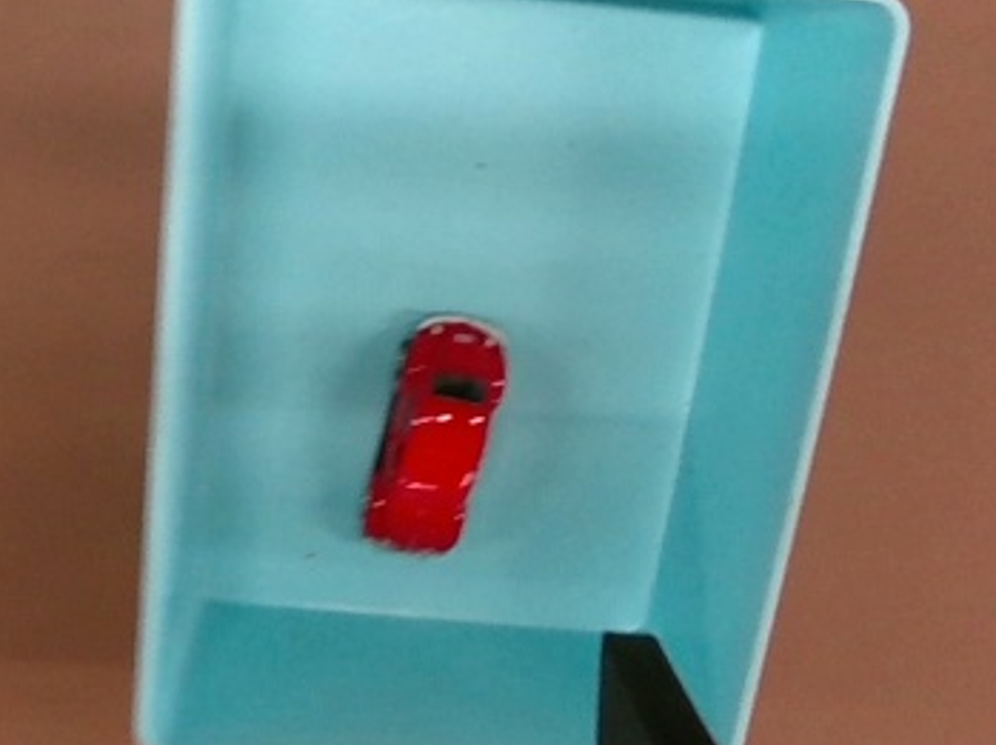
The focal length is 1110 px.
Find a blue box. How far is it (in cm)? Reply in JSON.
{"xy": [595, 155], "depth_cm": 47.7}
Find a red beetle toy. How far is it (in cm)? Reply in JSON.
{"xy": [455, 369], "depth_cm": 45.4}
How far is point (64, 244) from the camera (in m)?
0.48
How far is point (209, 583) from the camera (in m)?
0.52
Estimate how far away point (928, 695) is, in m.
0.55
